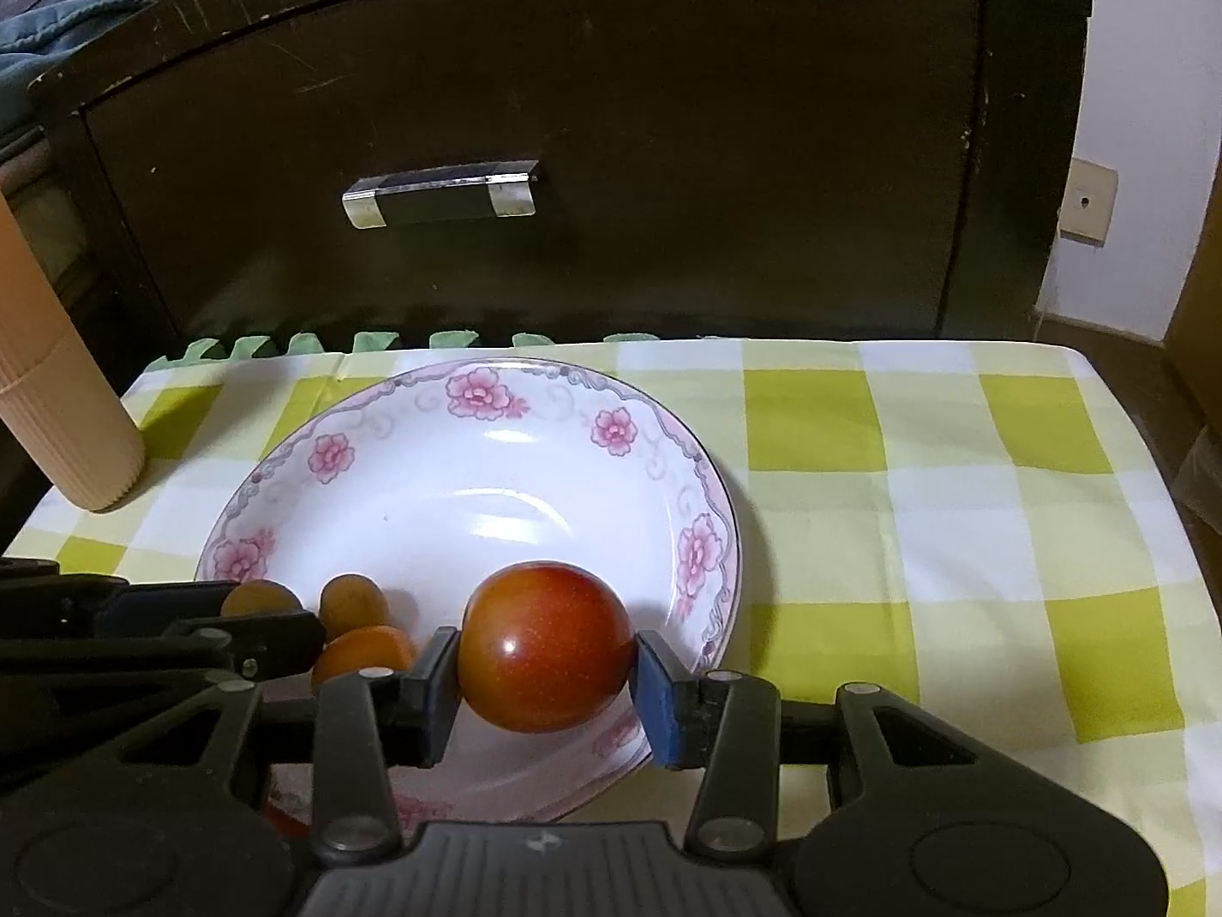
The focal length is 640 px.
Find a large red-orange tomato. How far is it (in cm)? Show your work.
Position in the image: (548, 649)
Opposite edges: (459, 647), (633, 647)
Size in the image = 633 - 459 = 174 px
Actual size ~ 3.6 cm
Depth = focal length * actual size / size in the image = 640 * 3.6 / 174 = 13.2 cm
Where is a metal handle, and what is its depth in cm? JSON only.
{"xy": [462, 192], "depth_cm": 24.6}
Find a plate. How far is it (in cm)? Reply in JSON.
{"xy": [448, 475], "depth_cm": 24.8}
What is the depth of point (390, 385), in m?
0.252
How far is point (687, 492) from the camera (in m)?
0.201
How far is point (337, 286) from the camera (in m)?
0.319
